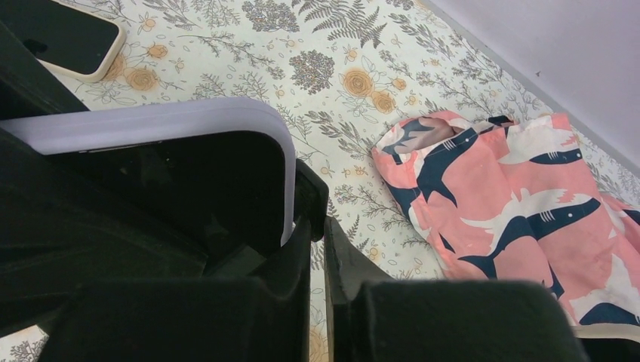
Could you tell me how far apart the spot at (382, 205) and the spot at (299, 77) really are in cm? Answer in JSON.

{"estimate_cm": 18.6}

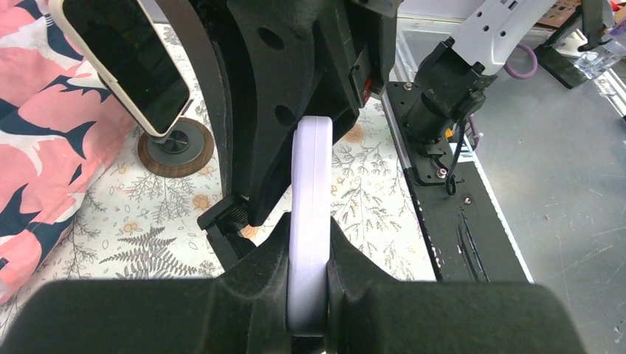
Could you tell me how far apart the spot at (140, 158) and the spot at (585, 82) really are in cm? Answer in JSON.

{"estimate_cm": 86.3}

